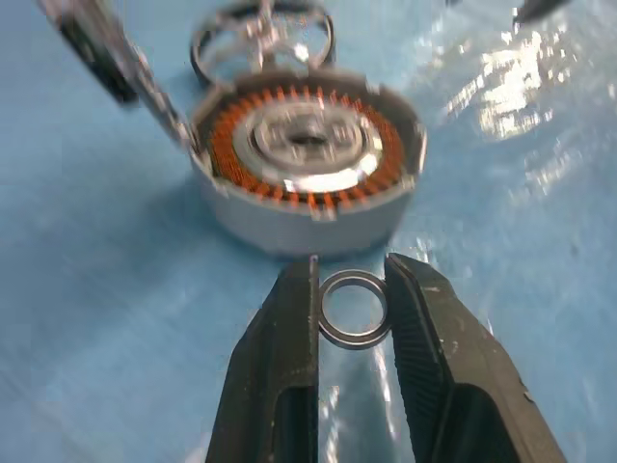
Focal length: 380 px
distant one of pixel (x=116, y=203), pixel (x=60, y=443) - pixel (x=116, y=203)
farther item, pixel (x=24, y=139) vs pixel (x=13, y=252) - pixel (x=24, y=139)
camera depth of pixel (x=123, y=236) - 14.4 cm
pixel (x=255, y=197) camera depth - 11.8 cm
